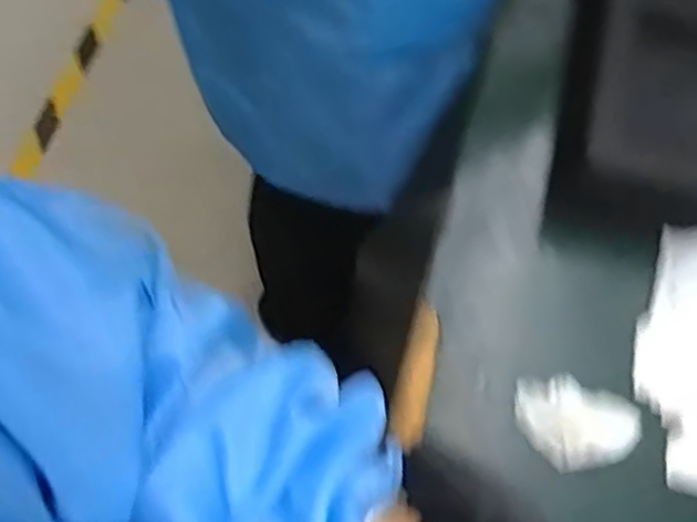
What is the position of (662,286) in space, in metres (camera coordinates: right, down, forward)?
(0.195, 0.016, 0.464)

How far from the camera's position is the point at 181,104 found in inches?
49.93

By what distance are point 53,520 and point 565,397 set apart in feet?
0.90

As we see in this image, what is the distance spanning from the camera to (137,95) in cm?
127.3

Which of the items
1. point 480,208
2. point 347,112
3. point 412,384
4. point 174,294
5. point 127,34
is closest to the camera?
point 174,294

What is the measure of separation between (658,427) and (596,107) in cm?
18.9

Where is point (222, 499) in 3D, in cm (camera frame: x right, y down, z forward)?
(-4.8, 9.1, 28.6)

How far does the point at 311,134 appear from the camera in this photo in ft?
2.04

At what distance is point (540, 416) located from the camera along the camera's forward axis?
0.42 metres

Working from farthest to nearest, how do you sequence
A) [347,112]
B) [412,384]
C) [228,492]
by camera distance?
[347,112], [412,384], [228,492]

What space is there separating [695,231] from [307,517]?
323 millimetres

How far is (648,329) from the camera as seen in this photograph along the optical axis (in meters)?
0.46

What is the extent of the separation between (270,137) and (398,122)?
0.409 ft

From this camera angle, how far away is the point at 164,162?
4.246 ft

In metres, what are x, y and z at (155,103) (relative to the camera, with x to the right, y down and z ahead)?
(-0.329, -0.269, 1.275)

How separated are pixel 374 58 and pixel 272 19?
83 mm

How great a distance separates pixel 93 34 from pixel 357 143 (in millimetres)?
888

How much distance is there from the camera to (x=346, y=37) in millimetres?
534

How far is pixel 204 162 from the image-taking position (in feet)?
4.22

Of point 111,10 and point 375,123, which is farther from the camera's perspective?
point 111,10

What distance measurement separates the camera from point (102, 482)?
10.58 inches

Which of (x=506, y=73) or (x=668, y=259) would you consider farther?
(x=506, y=73)

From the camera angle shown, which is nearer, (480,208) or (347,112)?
(480,208)
